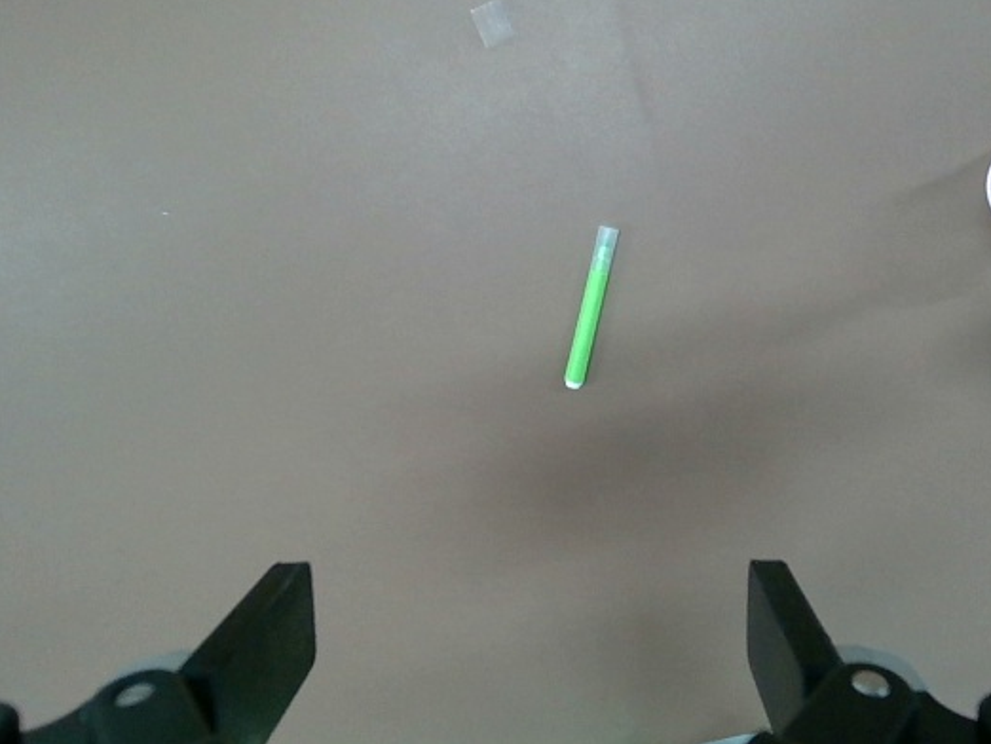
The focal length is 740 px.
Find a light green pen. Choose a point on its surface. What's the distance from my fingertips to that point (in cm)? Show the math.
Where the fingertips would meet: pixel (533, 576), depth ≈ 16.4 cm
Light green pen: pixel (604, 243), depth ≈ 57.2 cm
Forward = object depth - fingertip depth = 57.2 - 16.4 = 40.8 cm
Right of the fingertips ≈ 3.0 cm
Down from the fingertips ≈ -10.5 cm
Distance = sqrt(forward^2 + right^2 + down^2) = sqrt(40.8^2 + 3.0^2 + (-10.5)^2) = 42.2 cm
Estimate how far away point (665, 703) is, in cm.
64.1
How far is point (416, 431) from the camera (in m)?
0.609
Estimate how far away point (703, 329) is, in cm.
58.5
